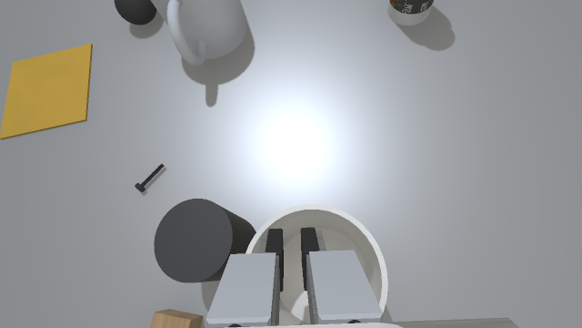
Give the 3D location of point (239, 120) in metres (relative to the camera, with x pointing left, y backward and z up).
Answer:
(0.051, -0.307, 0.042)

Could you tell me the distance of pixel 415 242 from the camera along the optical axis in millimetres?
249

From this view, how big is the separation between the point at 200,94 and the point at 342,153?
0.159 meters

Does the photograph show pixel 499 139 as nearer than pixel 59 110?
Yes

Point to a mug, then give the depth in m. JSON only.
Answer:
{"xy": [204, 26], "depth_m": 0.294}

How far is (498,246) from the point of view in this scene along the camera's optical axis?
240mm

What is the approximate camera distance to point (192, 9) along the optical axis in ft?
0.900

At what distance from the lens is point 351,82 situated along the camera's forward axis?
0.304 m

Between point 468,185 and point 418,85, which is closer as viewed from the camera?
point 468,185

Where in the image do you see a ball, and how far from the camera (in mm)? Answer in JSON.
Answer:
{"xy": [136, 11], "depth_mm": 336}

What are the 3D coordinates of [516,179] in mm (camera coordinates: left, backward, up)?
(-183, -254, -13)

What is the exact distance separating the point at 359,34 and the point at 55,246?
0.360 meters

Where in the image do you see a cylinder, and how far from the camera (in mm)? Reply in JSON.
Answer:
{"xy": [199, 240], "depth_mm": 202}

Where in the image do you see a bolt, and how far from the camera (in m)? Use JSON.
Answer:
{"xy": [148, 179], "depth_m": 0.294}

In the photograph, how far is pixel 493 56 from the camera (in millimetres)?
291

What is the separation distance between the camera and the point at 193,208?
0.209 metres

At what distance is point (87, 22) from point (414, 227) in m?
0.433

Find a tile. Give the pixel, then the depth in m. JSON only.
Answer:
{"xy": [47, 92], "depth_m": 0.351}

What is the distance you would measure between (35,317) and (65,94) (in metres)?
0.225

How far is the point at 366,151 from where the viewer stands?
0.915 ft

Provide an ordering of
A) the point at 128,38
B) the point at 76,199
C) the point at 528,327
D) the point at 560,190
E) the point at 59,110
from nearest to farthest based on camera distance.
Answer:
the point at 528,327 < the point at 560,190 < the point at 76,199 < the point at 59,110 < the point at 128,38

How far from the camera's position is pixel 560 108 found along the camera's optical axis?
0.267 meters
